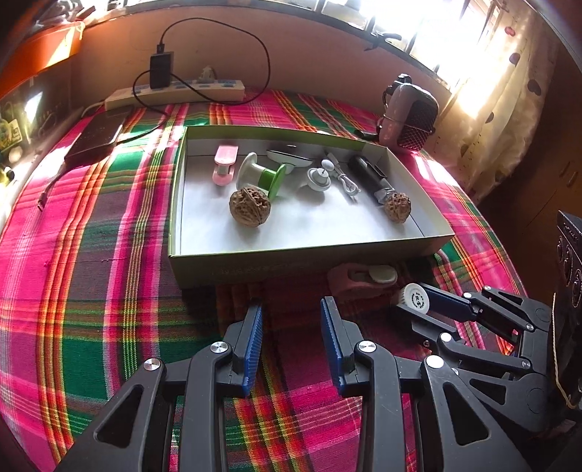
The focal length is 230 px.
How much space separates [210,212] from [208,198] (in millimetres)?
16

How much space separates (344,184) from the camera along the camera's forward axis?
0.23 metres

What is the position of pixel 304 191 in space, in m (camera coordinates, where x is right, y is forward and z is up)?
(0.012, 0.210, 0.041)

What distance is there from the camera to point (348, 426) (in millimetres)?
94

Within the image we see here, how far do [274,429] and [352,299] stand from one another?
0.10 meters

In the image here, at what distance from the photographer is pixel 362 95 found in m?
0.50

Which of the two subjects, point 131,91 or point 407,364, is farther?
point 131,91

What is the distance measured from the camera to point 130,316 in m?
0.10

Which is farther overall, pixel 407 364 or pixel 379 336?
pixel 379 336

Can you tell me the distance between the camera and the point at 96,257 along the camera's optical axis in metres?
0.12

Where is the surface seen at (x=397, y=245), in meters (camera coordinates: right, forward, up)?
(0.078, 0.153, -0.007)

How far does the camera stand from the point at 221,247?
149 mm

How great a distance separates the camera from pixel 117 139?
19.9cm

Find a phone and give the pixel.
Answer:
(96, 140)

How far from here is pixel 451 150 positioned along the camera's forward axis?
1.999 ft

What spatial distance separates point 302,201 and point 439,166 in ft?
1.39

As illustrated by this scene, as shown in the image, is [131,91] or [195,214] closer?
[195,214]

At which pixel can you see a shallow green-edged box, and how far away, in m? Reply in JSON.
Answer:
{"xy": [302, 261], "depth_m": 0.132}

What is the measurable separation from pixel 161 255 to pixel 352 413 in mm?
158
